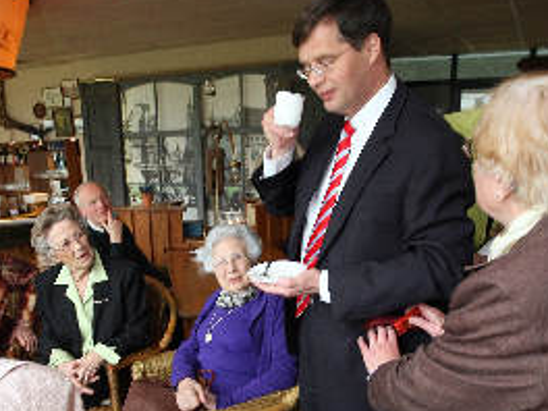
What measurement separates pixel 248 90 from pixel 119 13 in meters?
2.38

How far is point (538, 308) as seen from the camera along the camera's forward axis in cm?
85

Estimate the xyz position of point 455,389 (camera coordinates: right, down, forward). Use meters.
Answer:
(0.31, 0.32, 0.93)

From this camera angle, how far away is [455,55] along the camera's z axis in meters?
8.37

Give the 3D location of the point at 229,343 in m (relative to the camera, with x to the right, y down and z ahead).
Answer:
(-0.18, 0.55, 2.14)

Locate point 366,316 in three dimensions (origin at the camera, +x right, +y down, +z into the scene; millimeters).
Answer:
(225, 279, 1359)

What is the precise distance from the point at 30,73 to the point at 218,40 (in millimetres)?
3490

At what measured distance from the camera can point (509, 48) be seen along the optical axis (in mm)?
7939

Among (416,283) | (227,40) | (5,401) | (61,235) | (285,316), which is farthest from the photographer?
(227,40)

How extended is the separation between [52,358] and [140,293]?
510 mm

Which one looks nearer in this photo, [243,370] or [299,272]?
[299,272]

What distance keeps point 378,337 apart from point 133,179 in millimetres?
6871

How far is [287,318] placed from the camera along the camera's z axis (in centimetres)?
202

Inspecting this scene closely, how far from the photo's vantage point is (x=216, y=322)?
7.14 feet

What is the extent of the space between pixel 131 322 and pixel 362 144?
60.3 inches

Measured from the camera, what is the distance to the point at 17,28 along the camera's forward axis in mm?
3890

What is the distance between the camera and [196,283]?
437 cm

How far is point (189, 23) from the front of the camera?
216 inches

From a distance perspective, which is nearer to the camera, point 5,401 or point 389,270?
point 5,401

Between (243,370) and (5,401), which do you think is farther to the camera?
(243,370)

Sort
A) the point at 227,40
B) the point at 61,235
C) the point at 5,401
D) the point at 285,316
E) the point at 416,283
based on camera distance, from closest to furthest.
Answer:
1. the point at 5,401
2. the point at 416,283
3. the point at 285,316
4. the point at 61,235
5. the point at 227,40

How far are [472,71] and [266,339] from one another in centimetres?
732

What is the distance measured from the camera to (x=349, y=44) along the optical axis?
1.47 metres
